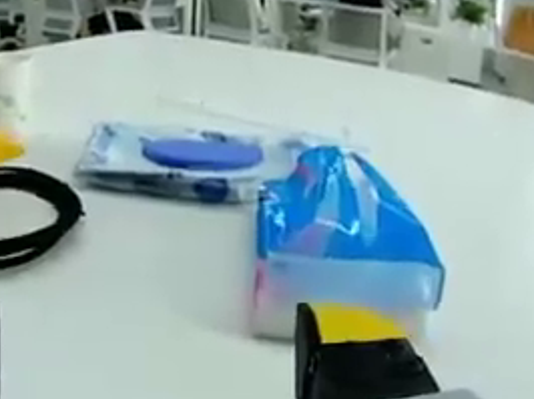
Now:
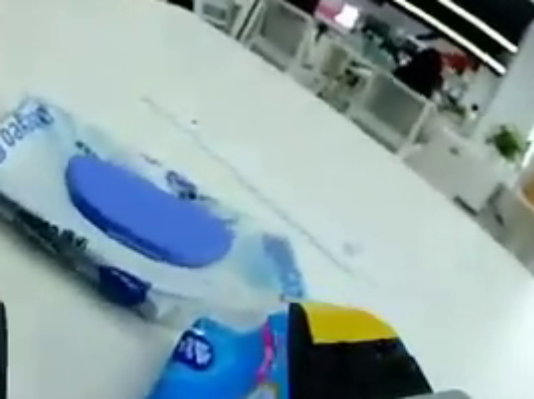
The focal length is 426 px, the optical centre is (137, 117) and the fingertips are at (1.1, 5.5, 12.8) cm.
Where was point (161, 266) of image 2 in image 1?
[229, 171]
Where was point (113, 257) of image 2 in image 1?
[201, 175]
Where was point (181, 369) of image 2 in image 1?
[267, 212]
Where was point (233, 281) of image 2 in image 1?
[274, 165]
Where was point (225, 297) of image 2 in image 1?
[273, 171]
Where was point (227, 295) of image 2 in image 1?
[274, 170]
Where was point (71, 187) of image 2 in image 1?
[151, 158]
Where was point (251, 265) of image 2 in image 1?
[281, 156]
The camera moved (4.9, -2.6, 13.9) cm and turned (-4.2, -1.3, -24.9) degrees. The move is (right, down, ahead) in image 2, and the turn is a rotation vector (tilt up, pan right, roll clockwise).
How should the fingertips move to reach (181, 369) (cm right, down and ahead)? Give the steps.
In image 1: (267, 212)
Lens distortion: too large to triangulate
Depth: about 14.0 cm
Right of the camera: about 1.6 cm
Down from the camera: about 9.6 cm
From the fingertips = (right, down, depth) - fingertips = (1.6, 9.6, 14.0) - (1.1, 5.5, 12.8) = (0.5, 4.1, 1.2) cm
Between the fingers? no
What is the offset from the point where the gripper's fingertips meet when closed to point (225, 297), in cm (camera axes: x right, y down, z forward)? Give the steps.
In image 1: (273, 171)
Lens distortion: too large to triangulate
Depth: about 19.8 cm
Right of the camera: about 4.4 cm
Down from the camera: about 9.1 cm
From the fingertips = (right, down, depth) - fingertips = (4.4, 9.1, 19.8) - (1.1, 5.5, 12.8) = (3.3, 3.6, 7.0) cm
Between the fingers? no
